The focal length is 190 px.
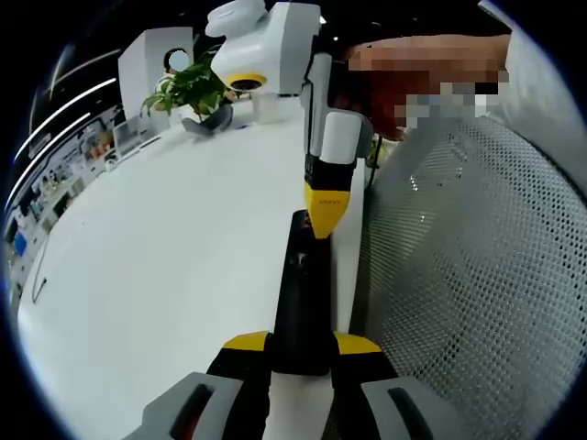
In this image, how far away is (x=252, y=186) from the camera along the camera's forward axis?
0.866ft

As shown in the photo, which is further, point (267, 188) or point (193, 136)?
point (193, 136)

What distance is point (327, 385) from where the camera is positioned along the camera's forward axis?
9.7 cm

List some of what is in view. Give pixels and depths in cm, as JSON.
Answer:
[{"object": "black remote control", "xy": [303, 307], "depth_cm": 12.3}, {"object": "potted plant", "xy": [191, 92], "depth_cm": 41.2}, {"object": "white table", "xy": [165, 266], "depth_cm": 16.9}]

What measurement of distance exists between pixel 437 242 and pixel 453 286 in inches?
1.52

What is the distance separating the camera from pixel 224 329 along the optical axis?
0.128 meters

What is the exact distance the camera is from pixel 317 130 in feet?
0.302

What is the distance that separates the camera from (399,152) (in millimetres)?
193

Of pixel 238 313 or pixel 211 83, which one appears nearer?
pixel 238 313

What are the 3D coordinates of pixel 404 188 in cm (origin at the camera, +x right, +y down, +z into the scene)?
(10.3, -4.9, 17.6)

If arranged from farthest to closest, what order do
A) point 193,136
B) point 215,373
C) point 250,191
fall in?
point 193,136, point 250,191, point 215,373

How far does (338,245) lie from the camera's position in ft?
0.596

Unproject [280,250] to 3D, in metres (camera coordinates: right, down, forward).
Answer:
(-0.022, 0.014, 0.180)

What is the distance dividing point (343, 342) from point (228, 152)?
0.406 metres

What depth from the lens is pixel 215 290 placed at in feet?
0.499

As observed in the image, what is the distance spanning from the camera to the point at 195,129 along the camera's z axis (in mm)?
437

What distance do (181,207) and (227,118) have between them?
42.3 centimetres

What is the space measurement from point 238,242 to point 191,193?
15.0cm
